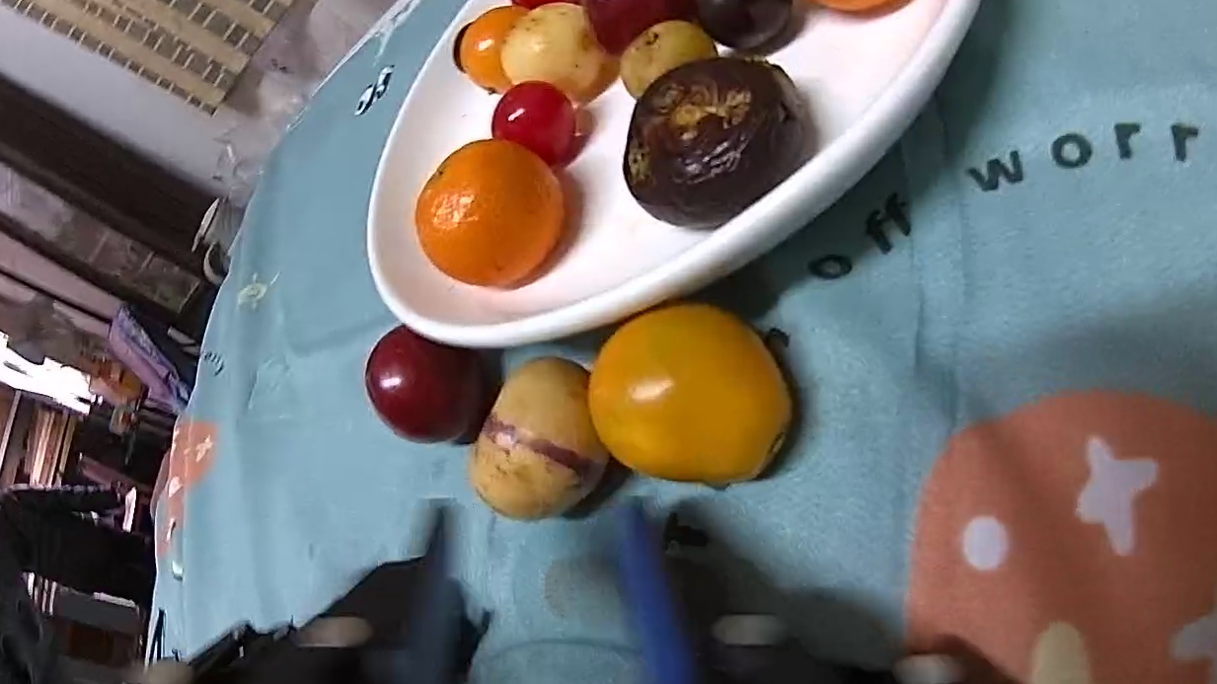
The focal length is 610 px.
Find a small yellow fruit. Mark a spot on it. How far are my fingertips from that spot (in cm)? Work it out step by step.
Where the fingertips would meet: pixel (549, 532), depth ~ 12.9 cm
Small yellow fruit: pixel (691, 398), depth ~ 11.0 cm
Forward = object depth - fingertip depth = 11.0 - 12.9 = -1.9 cm
Right of the fingertips ~ 2.6 cm
Down from the fingertips ~ -3.0 cm
Straight-line distance = sqrt(forward**2 + right**2 + down**2) = sqrt((-1.9)**2 + 2.6**2 + (-3.0)**2) = 4.4 cm
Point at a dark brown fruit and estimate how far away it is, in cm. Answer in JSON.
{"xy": [719, 126], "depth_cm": 12.0}
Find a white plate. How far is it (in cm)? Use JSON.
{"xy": [861, 72], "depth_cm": 12.4}
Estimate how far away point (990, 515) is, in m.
0.077
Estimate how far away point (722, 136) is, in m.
0.119
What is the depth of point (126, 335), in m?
1.723
